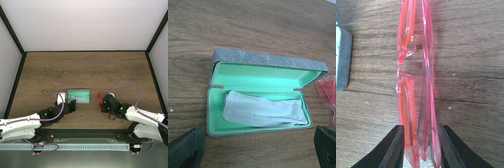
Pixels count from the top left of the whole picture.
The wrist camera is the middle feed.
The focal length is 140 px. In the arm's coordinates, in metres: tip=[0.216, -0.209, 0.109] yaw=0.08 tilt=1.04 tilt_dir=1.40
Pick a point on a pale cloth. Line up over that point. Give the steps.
Pale cloth: at (261, 111)
Going straight down, the gripper lands at: (229, 151)
Offset right in the picture ~ 0.038 m
Offset up in the picture ~ 0.053 m
Picture right, in the arm's axes = (cos(yaw), sin(yaw)) = (cos(0.08), sin(0.08)) = (0.997, 0.080)
Picture up, in the arm's axes = (-sin(yaw), cos(yaw)) = (-0.080, 0.997)
Move = offset right * picture right + offset up * picture up = 0.038 * (0.997, 0.080) + 0.053 * (-0.080, 0.997) = (0.034, 0.056) m
New position = tip + move = (0.216, -0.209) + (0.034, 0.056) = (0.250, -0.153) m
Length of the move = sqrt(0.034**2 + 0.056**2) = 0.066 m
Lined up already (within 0.02 m)? 0.066 >= 0.02, so no
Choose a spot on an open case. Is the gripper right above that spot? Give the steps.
Open case: at (264, 64)
Going straight down, the gripper lands at: (229, 151)
Offset right in the picture ~ 0.012 m
Offset up in the picture ~ 0.078 m
Picture right, in the arm's axes = (cos(yaw), sin(yaw)) = (cos(0.08), sin(0.08)) = (0.997, 0.080)
Picture up, in the arm's axes = (-sin(yaw), cos(yaw)) = (-0.080, 0.997)
Move = offset right * picture right + offset up * picture up = 0.012 * (0.997, 0.080) + 0.078 * (-0.080, 0.997) = (0.006, 0.079) m
New position = tip + move = (0.216, -0.209) + (0.006, 0.079) = (0.222, -0.130) m
Length of the move = sqrt(0.006**2 + 0.079**2) = 0.079 m
Lined up (within 0.02 m)? 0.079 >= 0.02, so no
